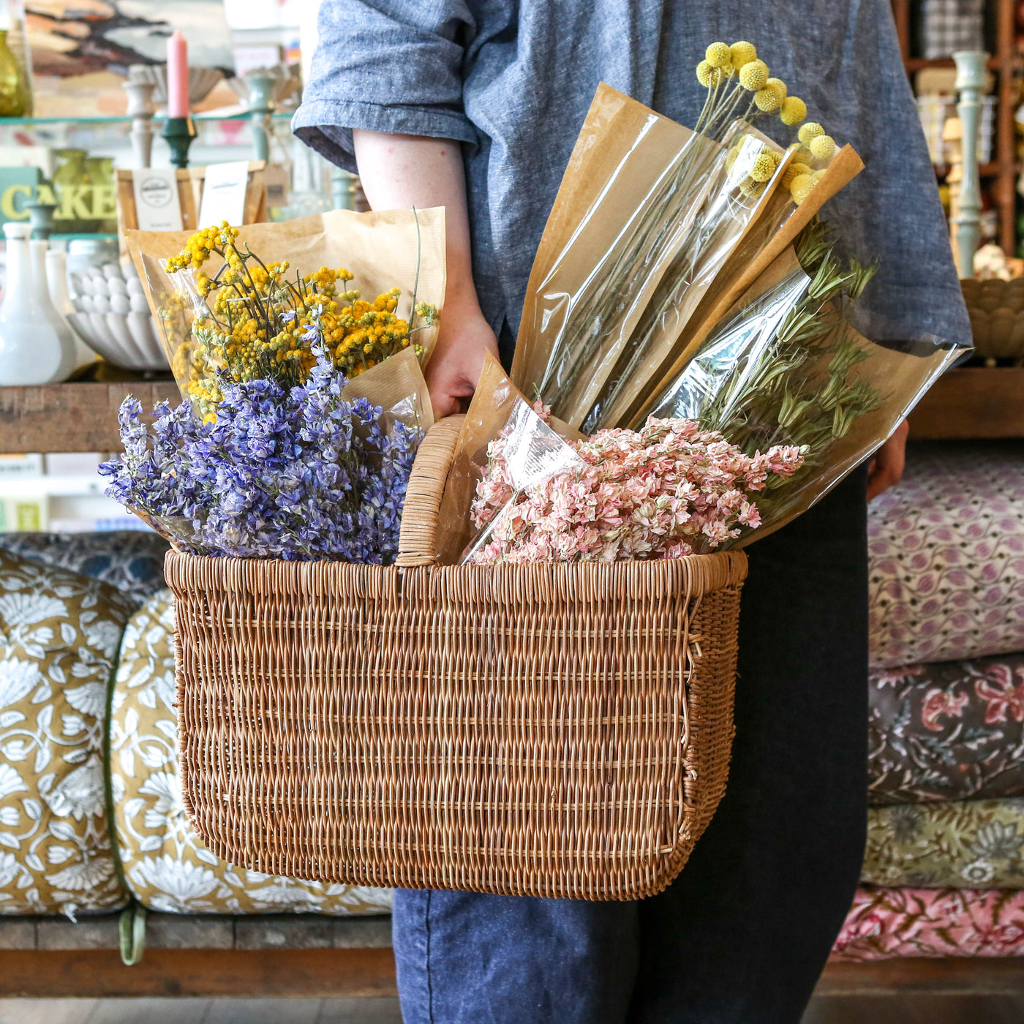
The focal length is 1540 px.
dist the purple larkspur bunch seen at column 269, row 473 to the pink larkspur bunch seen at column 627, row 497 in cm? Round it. approx 26 centimetres
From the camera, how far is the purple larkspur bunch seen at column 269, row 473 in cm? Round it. I'd estimate 112 centimetres.
